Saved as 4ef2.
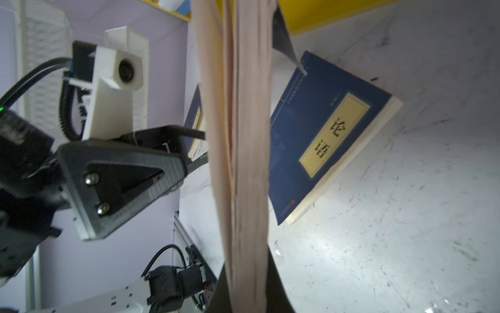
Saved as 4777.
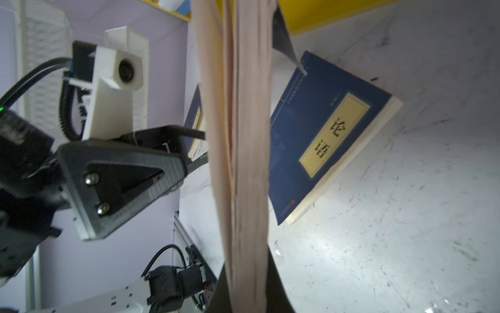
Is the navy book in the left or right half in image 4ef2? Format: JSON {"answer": "right"}
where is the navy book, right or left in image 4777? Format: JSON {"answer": "right"}
